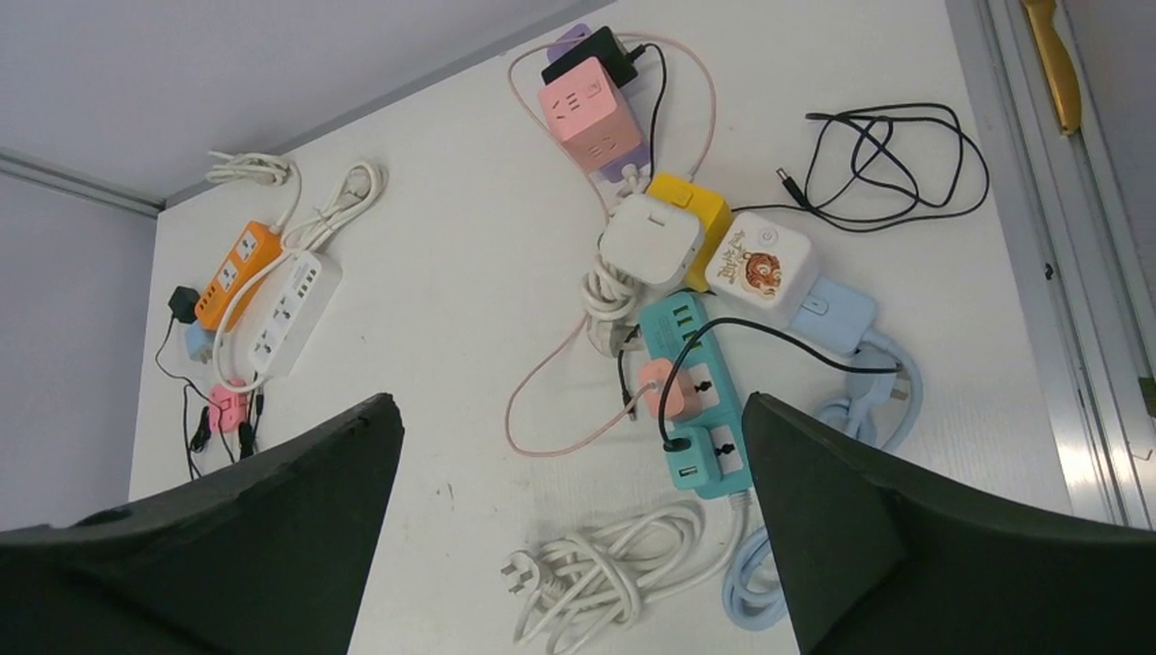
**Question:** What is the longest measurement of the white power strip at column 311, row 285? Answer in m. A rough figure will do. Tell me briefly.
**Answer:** My estimate is 0.16 m.

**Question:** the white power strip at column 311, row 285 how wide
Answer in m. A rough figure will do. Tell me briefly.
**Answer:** I'd estimate 0.05 m.

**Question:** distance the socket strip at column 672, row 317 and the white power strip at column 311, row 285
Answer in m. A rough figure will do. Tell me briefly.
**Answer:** 0.45 m

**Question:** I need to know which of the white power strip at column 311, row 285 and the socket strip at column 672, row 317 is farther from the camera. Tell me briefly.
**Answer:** The white power strip is deeper.

